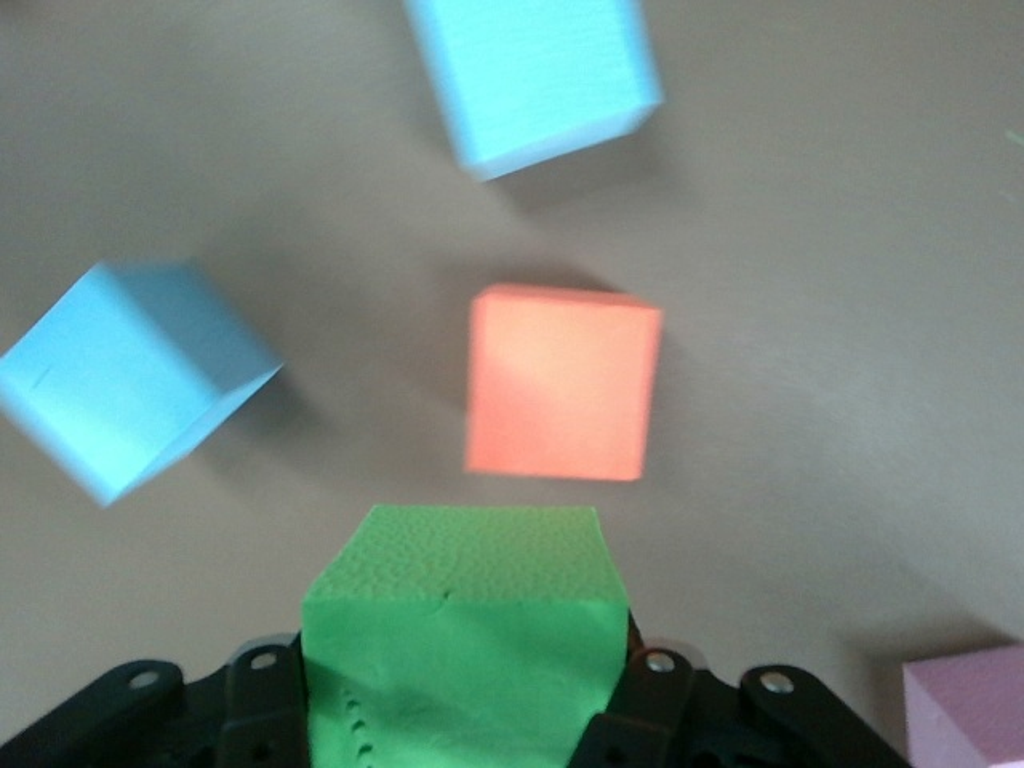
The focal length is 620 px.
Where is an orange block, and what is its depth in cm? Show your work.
Location: (562, 380)
Edges: (469, 377), (651, 388)
Size in pixels = √((651 − 469)² + (388 − 377)²) = 182 px
Real size ≈ 6.3 cm
Depth = focal length × real size ÷ size in pixels = 620 × 6.3 ÷ 182 = 21.5 cm
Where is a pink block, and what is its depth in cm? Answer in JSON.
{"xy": [967, 711], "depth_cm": 27.0}
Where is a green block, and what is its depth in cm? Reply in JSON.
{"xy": [458, 616], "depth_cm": 11.2}
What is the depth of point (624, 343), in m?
0.21
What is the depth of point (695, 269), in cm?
25.9
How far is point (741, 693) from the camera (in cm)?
10.8
